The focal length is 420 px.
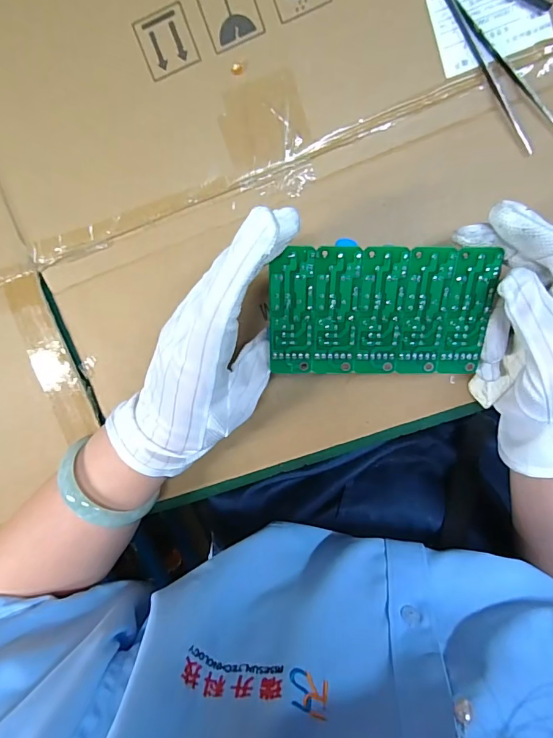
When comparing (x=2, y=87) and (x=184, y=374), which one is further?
(x=2, y=87)

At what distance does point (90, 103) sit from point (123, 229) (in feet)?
0.289

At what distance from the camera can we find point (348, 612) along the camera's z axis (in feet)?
0.883

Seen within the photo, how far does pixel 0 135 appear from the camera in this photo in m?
0.306

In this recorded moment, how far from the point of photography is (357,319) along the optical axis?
24.7 centimetres

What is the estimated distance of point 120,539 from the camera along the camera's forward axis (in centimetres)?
31.7

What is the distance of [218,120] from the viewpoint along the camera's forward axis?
0.287 m

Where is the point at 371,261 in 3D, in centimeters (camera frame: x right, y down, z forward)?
(5.3, -6.0, 23.1)

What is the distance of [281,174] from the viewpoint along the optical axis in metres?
0.290

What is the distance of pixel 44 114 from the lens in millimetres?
299

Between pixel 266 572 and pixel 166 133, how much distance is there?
31.3cm

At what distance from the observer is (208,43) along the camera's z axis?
0.915 ft

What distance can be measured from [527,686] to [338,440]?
6.81 inches

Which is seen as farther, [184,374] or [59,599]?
[59,599]

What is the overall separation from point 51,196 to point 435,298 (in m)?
0.278

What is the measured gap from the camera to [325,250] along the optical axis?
23.0cm

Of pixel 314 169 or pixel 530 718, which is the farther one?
pixel 314 169

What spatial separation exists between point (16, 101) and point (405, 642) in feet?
1.457

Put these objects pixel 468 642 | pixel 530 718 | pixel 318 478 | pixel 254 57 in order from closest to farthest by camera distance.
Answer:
pixel 530 718 < pixel 468 642 < pixel 254 57 < pixel 318 478

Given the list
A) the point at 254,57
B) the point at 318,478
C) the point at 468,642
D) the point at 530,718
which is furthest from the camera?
the point at 318,478

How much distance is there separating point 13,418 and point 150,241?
17.7cm

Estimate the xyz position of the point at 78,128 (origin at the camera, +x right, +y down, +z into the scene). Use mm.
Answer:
(-140, -171, 299)

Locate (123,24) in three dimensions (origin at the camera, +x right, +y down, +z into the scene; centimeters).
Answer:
(-10.3, -23.4, 28.4)
